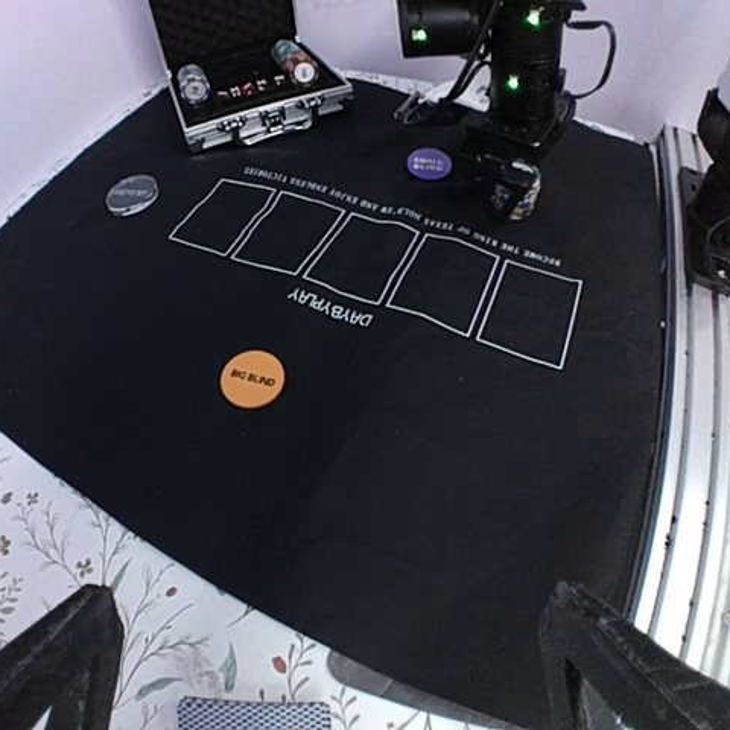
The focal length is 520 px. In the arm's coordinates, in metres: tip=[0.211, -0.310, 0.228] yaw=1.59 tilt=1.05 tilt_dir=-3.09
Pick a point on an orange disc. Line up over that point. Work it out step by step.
Orange disc: at (251, 380)
Where the gripper would land: (354, 655)
Error right in the picture ~ -0.072 m
Error up in the picture ~ 0.194 m
Picture right, in the arm's axes = (cos(yaw), sin(yaw)) = (cos(1.59), sin(1.59)) = (-0.019, 1.000)
Picture up, in the arm's axes = (-sin(yaw), cos(yaw)) = (-1.000, -0.019)
Move = error right * picture right + error up * picture up = -0.072 * (-0.019, 1.000) + 0.194 * (-1.000, -0.019) = (-0.193, -0.076) m
Target = tip + move = (0.211, -0.310) + (-0.193, -0.076) = (0.018, -0.386) m
Distance to move = sqrt((-0.193)**2 + (-0.076)**2) = 0.207 m
Lined up before moving (within 0.02 m)? 0.207 >= 0.02, so no
